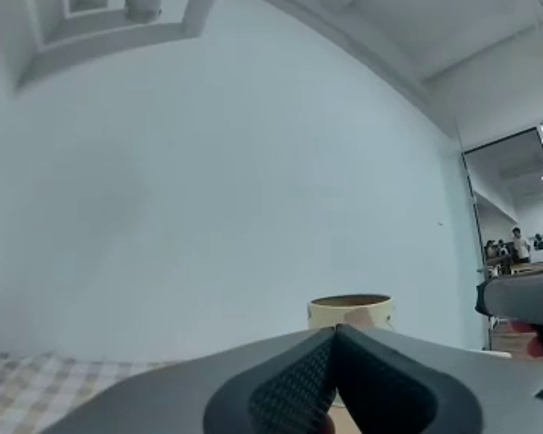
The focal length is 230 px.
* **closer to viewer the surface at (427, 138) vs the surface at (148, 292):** the surface at (148, 292)
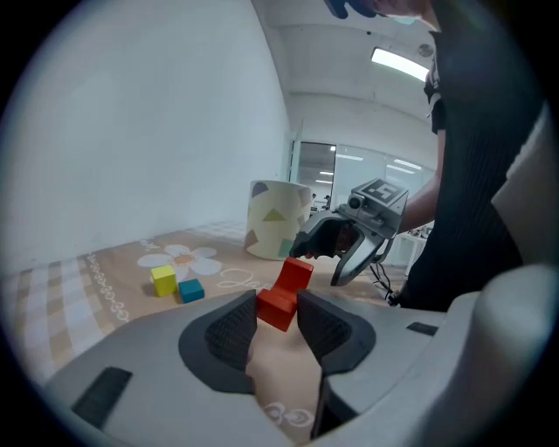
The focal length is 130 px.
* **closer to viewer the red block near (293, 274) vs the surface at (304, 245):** the red block near (293, 274)
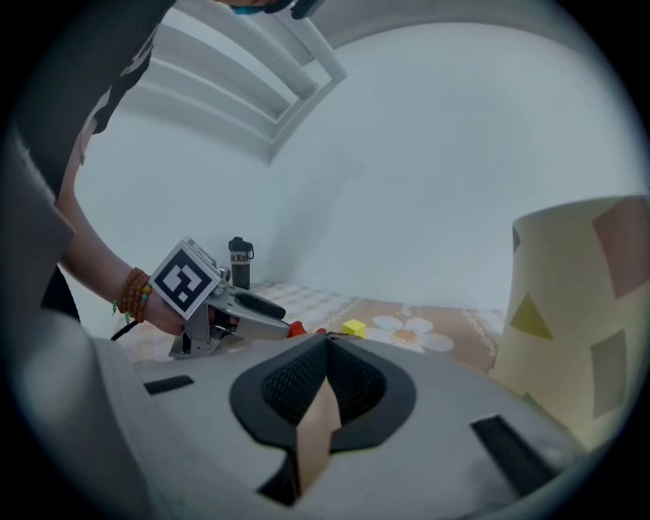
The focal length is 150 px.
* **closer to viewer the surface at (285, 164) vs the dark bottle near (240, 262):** the dark bottle near (240, 262)
